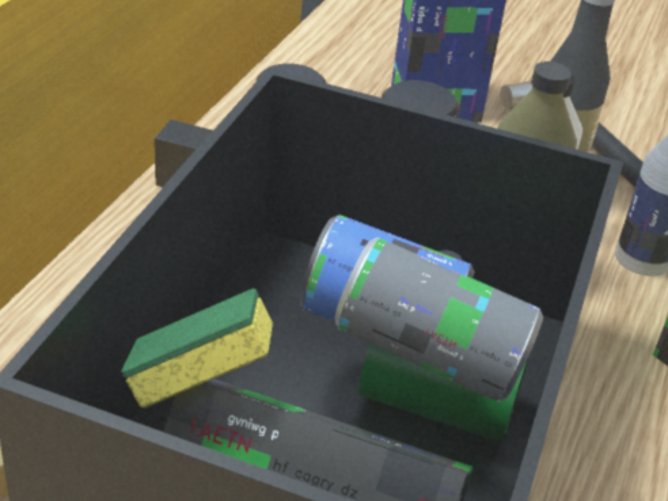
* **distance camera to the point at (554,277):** 910 mm.
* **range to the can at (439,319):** 669 mm.
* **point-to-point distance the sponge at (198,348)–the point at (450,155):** 308 mm.
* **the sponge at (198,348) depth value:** 667 mm.
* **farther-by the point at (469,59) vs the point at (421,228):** 197 mm.
